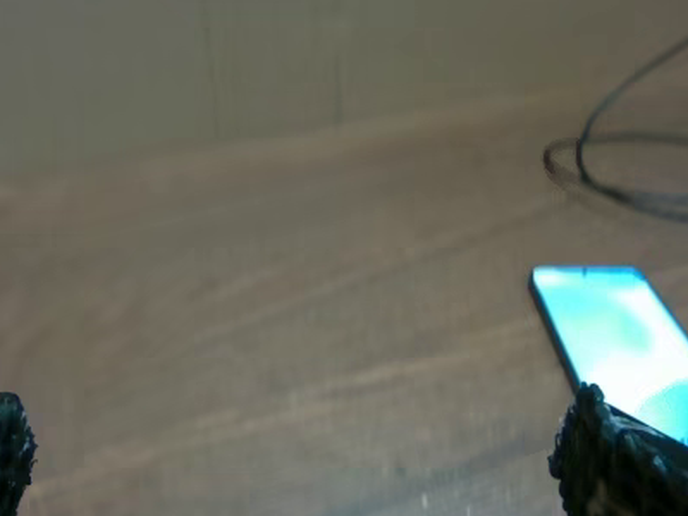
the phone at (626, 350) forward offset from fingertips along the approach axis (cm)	19
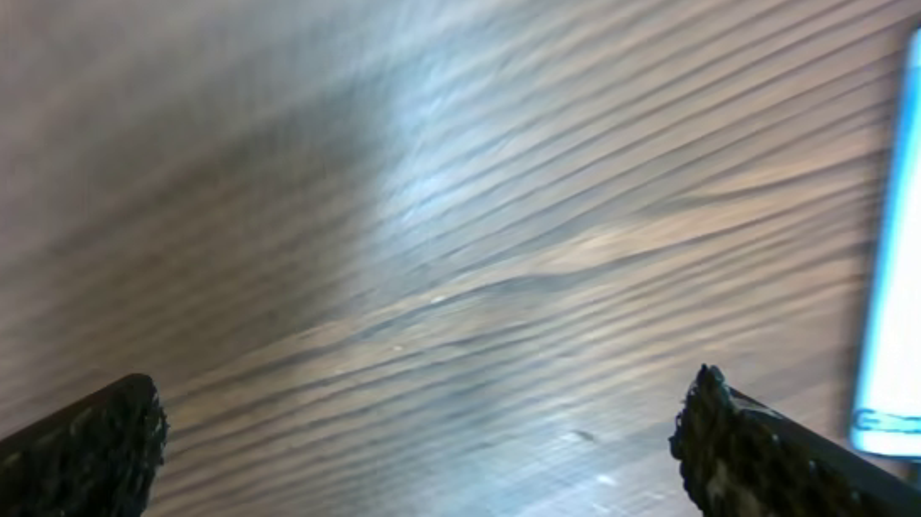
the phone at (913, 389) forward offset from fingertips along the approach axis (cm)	8
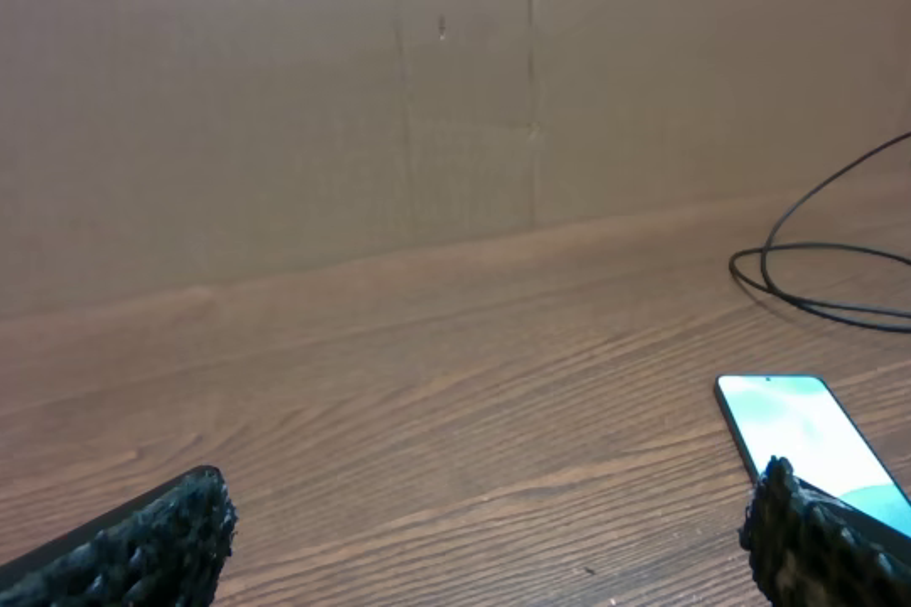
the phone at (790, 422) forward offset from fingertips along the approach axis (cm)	21
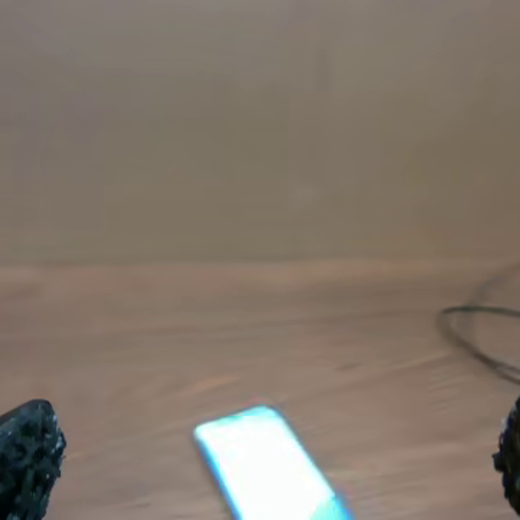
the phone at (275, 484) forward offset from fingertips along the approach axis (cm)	18
